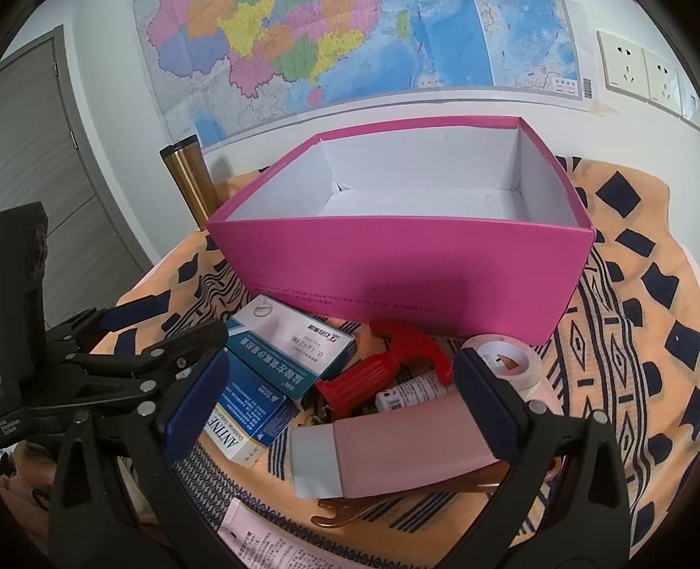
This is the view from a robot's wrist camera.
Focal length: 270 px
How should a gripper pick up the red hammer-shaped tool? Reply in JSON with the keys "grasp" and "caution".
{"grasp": "close the jaws around the handle and lift straight up", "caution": "avoid knocking the items packed around it"}
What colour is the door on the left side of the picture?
The door is grey.
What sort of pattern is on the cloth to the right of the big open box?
Dark diamonds and geometric bands
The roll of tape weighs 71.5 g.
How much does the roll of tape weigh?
71.5 g
Could you work out the distance between the spot at (467, 482) and the surface at (522, 179)? [cm] Number only.
32.8
Distance from the gold tumbler at (190, 180) to the pink tube at (394, 447)? [cm] Number only.
53.0
